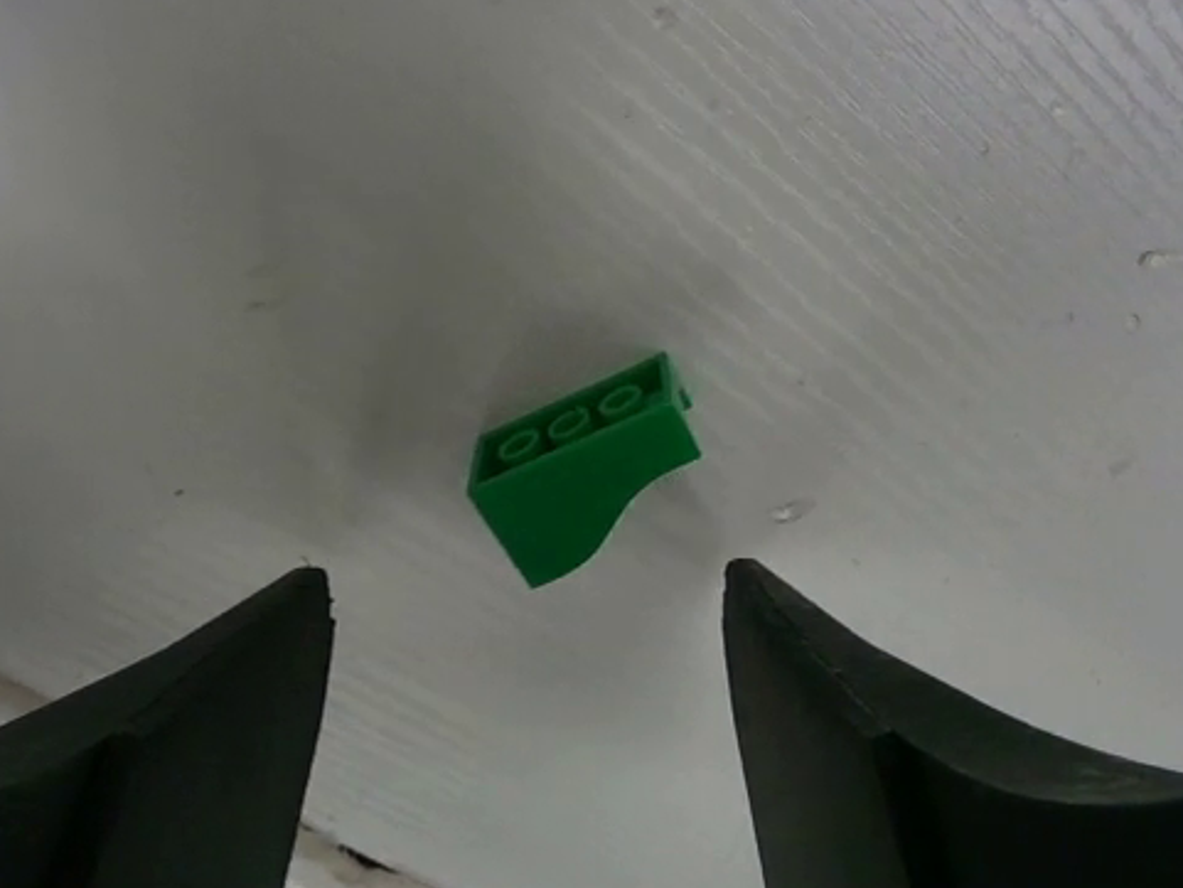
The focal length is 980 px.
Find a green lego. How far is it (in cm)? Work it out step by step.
Pixel: (559, 473)
Edges: (488, 522), (686, 423)
Size in the image = sqrt((686 - 488)^2 + (522 - 423)^2) = 221 px
Physical size: about 3.1 cm
Distance from the camera = focal length * physical size / size in the image = 980 * 3.1 / 221 = 13.7 cm
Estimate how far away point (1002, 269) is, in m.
0.131
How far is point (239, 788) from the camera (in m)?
0.107
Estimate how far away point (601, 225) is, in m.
0.130
